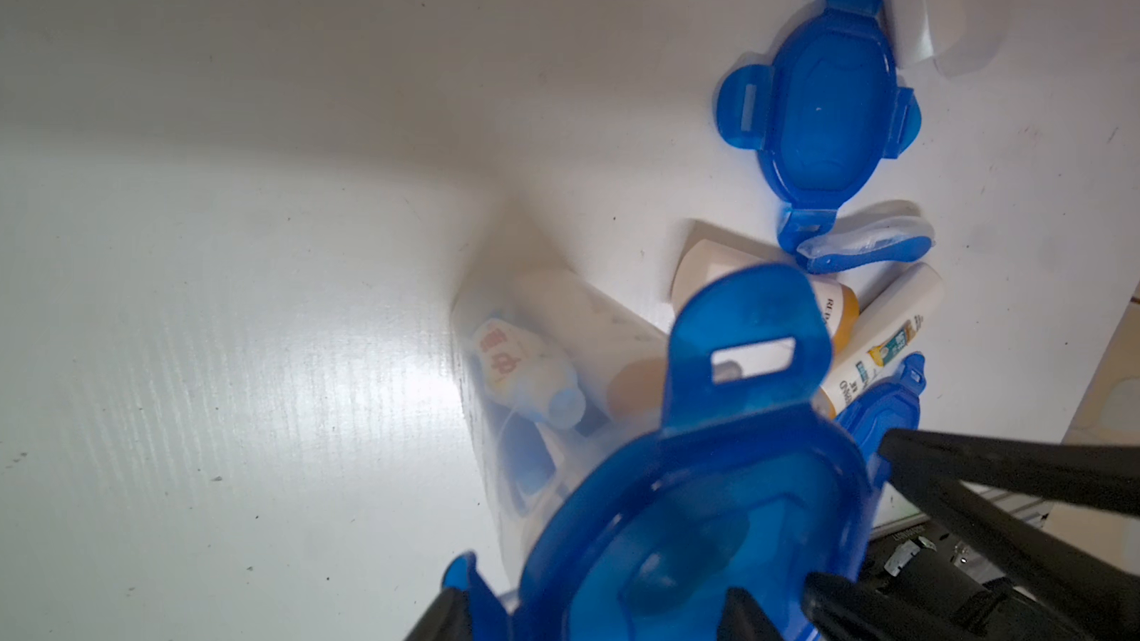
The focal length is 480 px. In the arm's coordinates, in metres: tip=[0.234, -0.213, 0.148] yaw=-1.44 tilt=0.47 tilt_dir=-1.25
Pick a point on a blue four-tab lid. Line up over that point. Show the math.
Blue four-tab lid: at (818, 110)
Where the gripper would land: (595, 613)
Error right in the image ≈ 0.177 m
Error up in the image ≈ 0.094 m
Image right, in the arm's axes = (cos(yaw), sin(yaw)) = (cos(-1.44), sin(-1.44)) = (0.130, -0.991)
Image up, in the arm's axes = (-sin(yaw), cos(yaw)) = (0.991, 0.130)
Move = error right × image right + error up × image up = 0.177 × (0.130, -0.991) + 0.094 × (0.991, 0.130) = (0.116, -0.163) m
Goal = tip + move = (0.234, -0.213) + (0.116, -0.163) = (0.350, -0.376) m
Length of the move = √(0.116² + (-0.163)²) = 0.200 m
Lined up before the move (within 0.02 m)? 0.200 ≥ 0.02, so no
